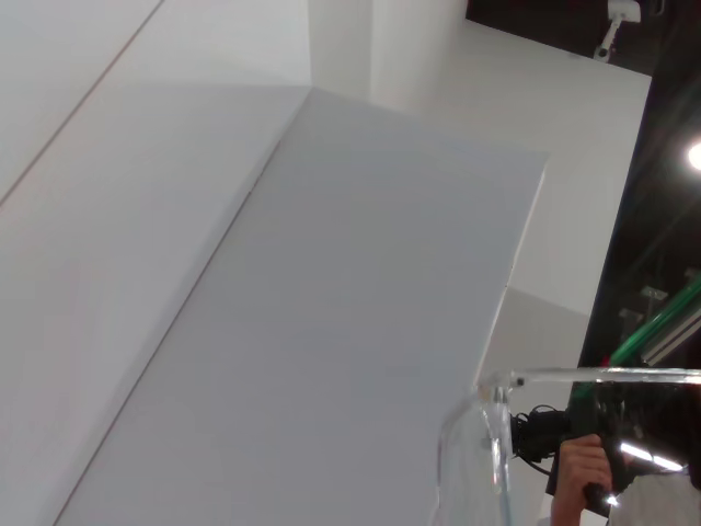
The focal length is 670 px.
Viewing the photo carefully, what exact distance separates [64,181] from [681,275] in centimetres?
381.5

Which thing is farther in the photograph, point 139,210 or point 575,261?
point 575,261

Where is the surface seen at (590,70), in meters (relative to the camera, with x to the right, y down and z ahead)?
(0.842, -0.667, 2.291)

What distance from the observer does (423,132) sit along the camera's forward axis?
980 mm

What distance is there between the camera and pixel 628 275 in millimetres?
3743

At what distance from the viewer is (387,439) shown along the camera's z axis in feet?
2.523

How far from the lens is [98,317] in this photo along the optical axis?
65.6 cm

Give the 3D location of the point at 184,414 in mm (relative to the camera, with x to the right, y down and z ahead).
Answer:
(-184, 172, 778)

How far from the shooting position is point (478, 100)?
87.17 inches

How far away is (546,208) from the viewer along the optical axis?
200.2 cm

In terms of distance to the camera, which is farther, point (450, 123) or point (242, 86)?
point (450, 123)

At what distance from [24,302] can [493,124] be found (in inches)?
72.98

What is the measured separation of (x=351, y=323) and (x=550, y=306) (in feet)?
3.842

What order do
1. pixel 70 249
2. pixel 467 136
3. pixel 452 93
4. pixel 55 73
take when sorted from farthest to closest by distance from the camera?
1. pixel 452 93
2. pixel 467 136
3. pixel 70 249
4. pixel 55 73

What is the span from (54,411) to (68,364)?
0.158 feet

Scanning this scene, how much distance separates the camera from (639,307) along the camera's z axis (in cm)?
387.1

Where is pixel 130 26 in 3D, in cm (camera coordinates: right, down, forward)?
(-17.2, -19.4, 54.5)

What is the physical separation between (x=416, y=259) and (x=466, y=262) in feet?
0.213

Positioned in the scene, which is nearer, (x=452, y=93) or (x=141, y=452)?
(x=141, y=452)

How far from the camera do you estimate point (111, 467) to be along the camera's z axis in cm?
75.0

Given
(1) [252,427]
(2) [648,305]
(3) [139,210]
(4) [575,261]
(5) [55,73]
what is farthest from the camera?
(2) [648,305]

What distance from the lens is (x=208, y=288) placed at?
854mm

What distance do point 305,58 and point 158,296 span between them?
41.4 cm
